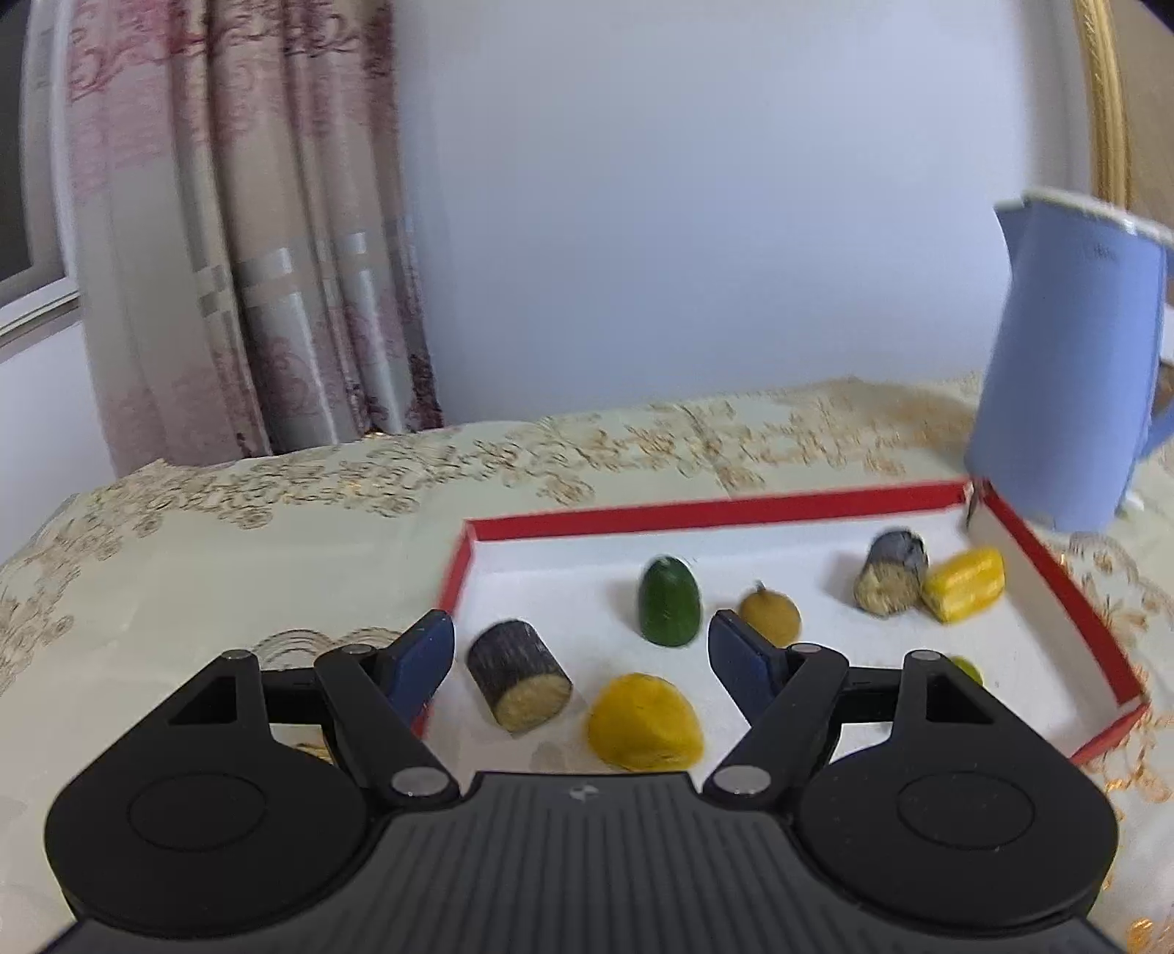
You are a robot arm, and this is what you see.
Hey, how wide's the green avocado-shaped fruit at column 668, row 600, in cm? 2.9 centimetres
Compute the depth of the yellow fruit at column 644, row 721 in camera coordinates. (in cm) 18.2 centimetres
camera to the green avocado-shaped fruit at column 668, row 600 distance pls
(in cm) 23.4 centimetres
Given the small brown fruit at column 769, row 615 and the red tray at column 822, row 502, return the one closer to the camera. The small brown fruit
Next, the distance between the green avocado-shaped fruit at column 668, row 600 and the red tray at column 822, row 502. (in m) 0.119 metres
